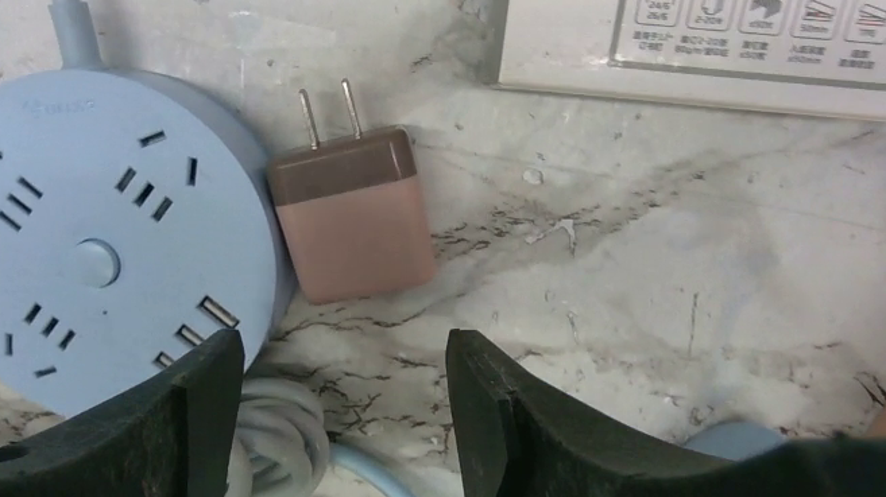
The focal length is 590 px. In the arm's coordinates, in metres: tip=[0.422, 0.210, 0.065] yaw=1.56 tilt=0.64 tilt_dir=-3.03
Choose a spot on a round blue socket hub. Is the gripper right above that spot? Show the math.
Round blue socket hub: at (100, 233)
Where the gripper would land: (356, 308)
Gap right in the picture ≈ -0.072 m
Gap up in the picture ≈ 0.023 m
Picture right, in the arm's axes = (cos(yaw), sin(yaw)) = (cos(1.56), sin(1.56)) = (0.011, 1.000)
Picture up, in the arm's axes = (-sin(yaw), cos(yaw)) = (-1.000, 0.011)
Move = gap right * picture right + gap up * picture up = -0.072 * (0.011, 1.000) + 0.023 * (-1.000, 0.011) = (-0.024, -0.072) m
Target = tip + move = (0.422, 0.210) + (-0.024, -0.072) = (0.398, 0.138) m
Distance to move = sqrt((-0.024)^2 + (-0.072)^2) = 0.076 m
Lined up (within 0.02 m)? 0.076 >= 0.02, so no
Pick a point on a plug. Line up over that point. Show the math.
Plug: at (341, 182)
Where the gripper would land: (356, 308)
Gap right in the picture ≈ -0.003 m
Gap up in the picture ≈ 0.038 m
Picture right, in the arm's axes = (cos(yaw), sin(yaw)) = (cos(1.56), sin(1.56)) = (0.011, 1.000)
Picture up, in the arm's axes = (-sin(yaw), cos(yaw)) = (-1.000, 0.011)
Move = gap right * picture right + gap up * picture up = -0.003 * (0.011, 1.000) + 0.038 * (-1.000, 0.011) = (-0.038, -0.003) m
Target = tip + move = (0.422, 0.210) + (-0.038, -0.003) = (0.384, 0.207) m
Distance to move = sqrt((-0.038)^2 + (-0.003)^2) = 0.038 m
Already lined up (within 0.02 m)? 0.038 >= 0.02, so no
